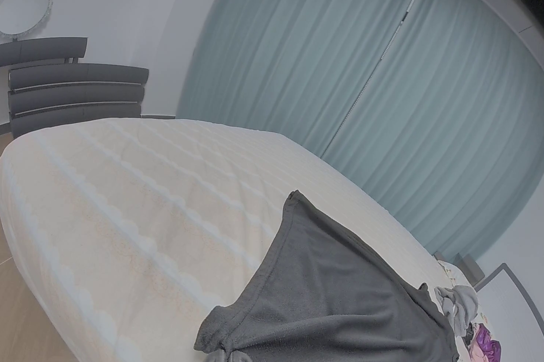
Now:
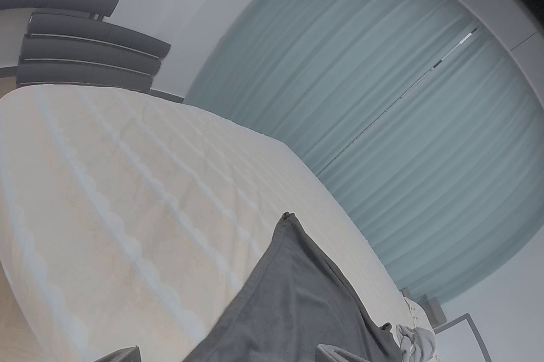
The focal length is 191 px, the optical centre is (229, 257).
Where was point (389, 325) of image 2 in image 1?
[425, 285]
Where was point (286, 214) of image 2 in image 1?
[291, 193]
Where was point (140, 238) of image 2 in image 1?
[154, 237]
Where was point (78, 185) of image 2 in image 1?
[91, 203]
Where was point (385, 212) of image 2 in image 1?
[398, 177]
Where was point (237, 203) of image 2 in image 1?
[241, 193]
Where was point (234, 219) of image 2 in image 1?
[241, 207]
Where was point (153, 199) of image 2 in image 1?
[160, 202]
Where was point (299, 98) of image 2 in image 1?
[283, 87]
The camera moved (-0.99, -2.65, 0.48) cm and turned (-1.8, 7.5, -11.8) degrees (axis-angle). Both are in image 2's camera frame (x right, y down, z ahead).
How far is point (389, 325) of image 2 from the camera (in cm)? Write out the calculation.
Match in image 1: (425, 285)
Lens distortion: too large to triangulate
Depth by eye ≈ 39.3 cm
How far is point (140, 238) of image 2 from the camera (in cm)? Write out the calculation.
Match in image 1: (154, 237)
Lens distortion: small
Without the rotation = (154, 237) rotated by (1.8, -7.5, 11.8) degrees = (130, 211)
Shift in y = 211 - 238 = -27 px
Pixels from centre = 211 - 257 = -46 px
Depth = (focal length · move down - pixels from centre · move ahead) / shift = (191 · (-2.65) - (-46) · 0.48) / (-27) = (-506.15 - (-22.08)) / (-27) = -484.07 / (-27) = 17.9 cm
